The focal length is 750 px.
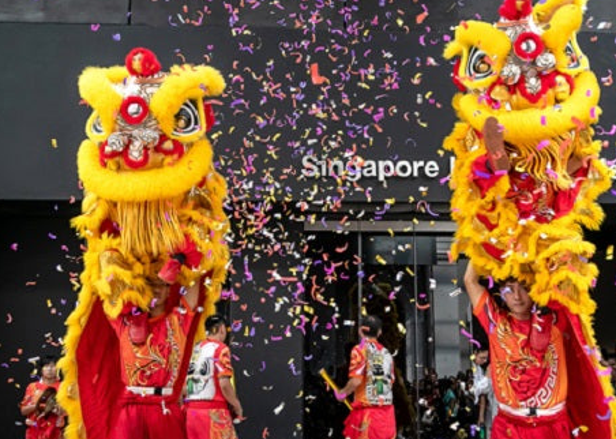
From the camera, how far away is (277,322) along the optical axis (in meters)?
7.29

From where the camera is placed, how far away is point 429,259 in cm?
804

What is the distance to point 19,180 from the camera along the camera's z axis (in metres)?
7.39

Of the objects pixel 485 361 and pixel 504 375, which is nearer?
pixel 504 375

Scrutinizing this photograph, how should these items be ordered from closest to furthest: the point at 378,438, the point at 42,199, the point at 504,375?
the point at 504,375 → the point at 378,438 → the point at 42,199

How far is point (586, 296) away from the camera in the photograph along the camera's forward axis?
3407mm

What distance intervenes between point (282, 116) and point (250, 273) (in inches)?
62.4

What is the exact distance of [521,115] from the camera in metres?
3.44

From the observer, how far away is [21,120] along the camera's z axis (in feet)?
24.7

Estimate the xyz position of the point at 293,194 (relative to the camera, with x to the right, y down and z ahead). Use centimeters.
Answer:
(-14, -24, 737)

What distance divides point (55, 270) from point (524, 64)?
5893 millimetres

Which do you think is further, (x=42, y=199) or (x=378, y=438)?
(x=42, y=199)

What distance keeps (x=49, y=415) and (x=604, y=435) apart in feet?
17.0

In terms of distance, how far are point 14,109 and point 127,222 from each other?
447 cm

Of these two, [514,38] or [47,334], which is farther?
[47,334]

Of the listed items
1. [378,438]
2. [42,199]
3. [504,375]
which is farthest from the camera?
[42,199]

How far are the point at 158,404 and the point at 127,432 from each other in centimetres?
20

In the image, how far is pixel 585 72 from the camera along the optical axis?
363cm

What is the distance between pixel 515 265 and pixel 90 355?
86.7 inches

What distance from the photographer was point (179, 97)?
377cm

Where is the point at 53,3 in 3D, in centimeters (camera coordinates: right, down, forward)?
(-264, -224, 804)

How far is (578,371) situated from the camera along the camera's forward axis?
3531 mm

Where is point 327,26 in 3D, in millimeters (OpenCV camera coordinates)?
(206, -1971, 7822)
